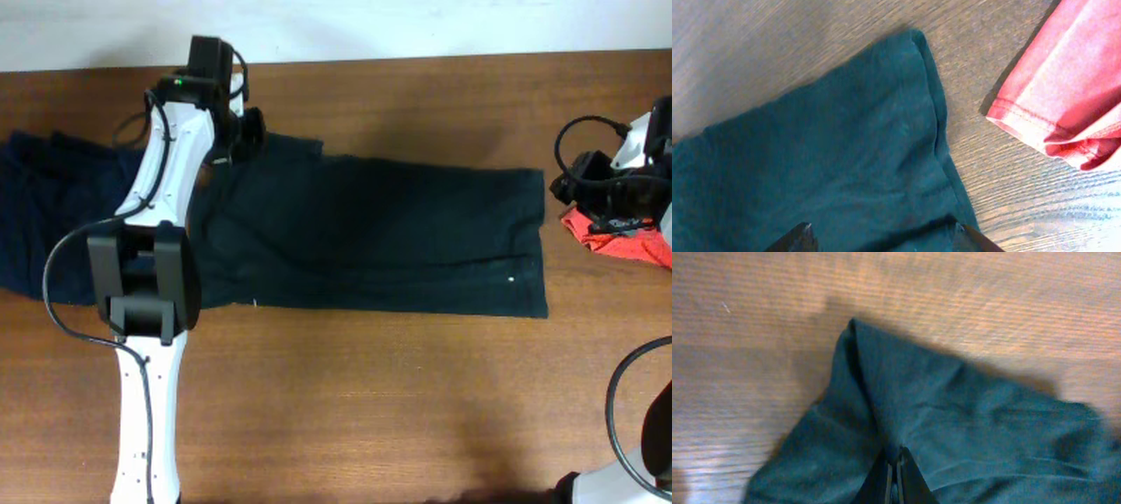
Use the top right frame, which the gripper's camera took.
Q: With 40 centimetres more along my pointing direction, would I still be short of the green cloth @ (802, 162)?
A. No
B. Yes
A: A
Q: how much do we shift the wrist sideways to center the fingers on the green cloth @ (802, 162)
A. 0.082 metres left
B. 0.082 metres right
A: A
